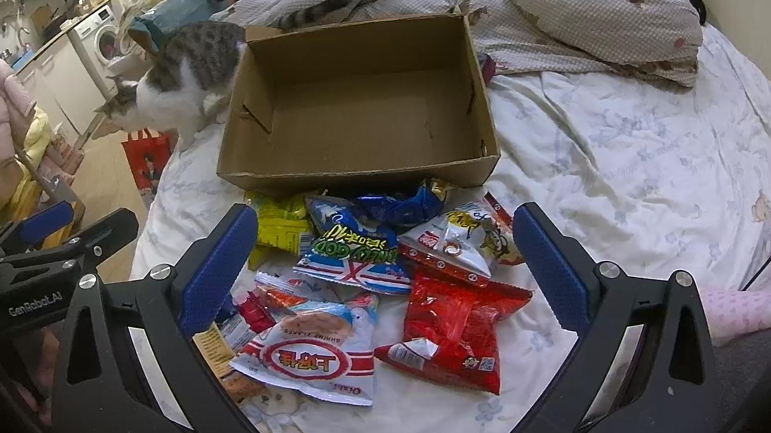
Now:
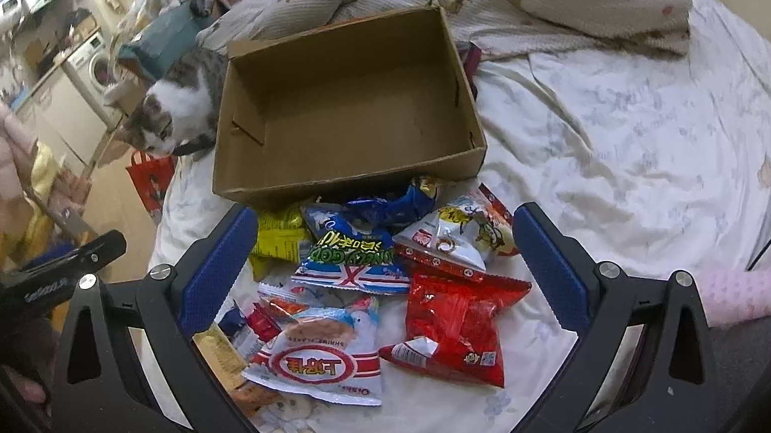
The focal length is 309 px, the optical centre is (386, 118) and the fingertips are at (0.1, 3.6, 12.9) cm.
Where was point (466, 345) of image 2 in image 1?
[467, 349]
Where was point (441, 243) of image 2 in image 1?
[448, 246]
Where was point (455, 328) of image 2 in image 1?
[456, 331]
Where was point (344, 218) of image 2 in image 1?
[351, 213]
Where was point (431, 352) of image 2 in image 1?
[430, 354]
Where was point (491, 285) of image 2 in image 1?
[494, 292]
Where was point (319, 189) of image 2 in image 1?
[328, 181]
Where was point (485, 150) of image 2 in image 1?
[497, 158]
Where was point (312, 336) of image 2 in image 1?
[309, 330]
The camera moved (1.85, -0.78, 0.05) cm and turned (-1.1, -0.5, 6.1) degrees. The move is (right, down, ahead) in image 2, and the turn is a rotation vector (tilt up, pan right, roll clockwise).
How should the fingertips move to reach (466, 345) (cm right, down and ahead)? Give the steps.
Same point in image 1: (467, 349)
Lens distortion: too large to triangulate
Depth by eye ≈ 16.9 cm
Right of the camera ≈ 5.7 cm
Down from the camera ≈ 16.1 cm
From the fingertips = (right, down, depth) - fingertips = (5.7, 16.1, 16.9) - (0.1, 3.6, 12.9) = (5.6, 12.5, 4.0) cm
Between the fingers? no
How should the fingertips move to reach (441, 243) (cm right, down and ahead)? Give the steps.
Same point in image 1: (448, 246)
Lens distortion: too large to triangulate
Depth by eye ≈ 23.3 cm
Right of the camera ≈ 4.5 cm
Down from the camera ≈ 10.2 cm
From the fingertips = (right, down, depth) - fingertips = (4.5, 10.2, 23.3) - (0.1, 3.6, 12.9) = (4.4, 6.6, 10.4) cm
Between the fingers? no
